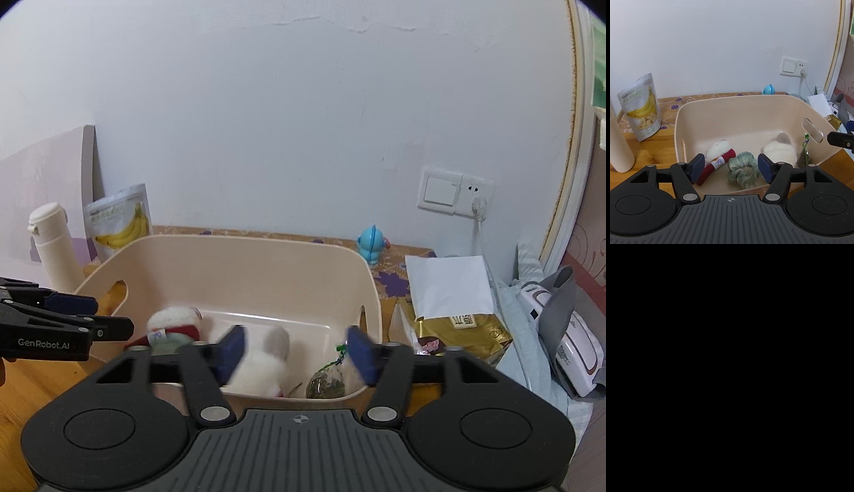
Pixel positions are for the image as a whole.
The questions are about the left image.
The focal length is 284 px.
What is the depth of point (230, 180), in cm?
56.7
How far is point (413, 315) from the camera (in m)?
0.298
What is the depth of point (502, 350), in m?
0.260
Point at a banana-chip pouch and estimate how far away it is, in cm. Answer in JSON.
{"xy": [121, 224], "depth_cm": 41.4}
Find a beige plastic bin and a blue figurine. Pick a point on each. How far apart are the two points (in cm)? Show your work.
Beige plastic bin: pixel (242, 258), depth: about 33.9 cm
Blue figurine: pixel (373, 246), depth: about 49.0 cm
Offset in the image plane: about 20.0 cm
Depth offset = 49.0 - 33.9 = 15.1 cm
Distance = sqrt(offset in the image plane^2 + depth offset^2) = sqrt(20.0^2 + 15.1^2) = 25.1 cm
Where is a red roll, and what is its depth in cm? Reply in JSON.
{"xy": [174, 326], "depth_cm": 30.4}
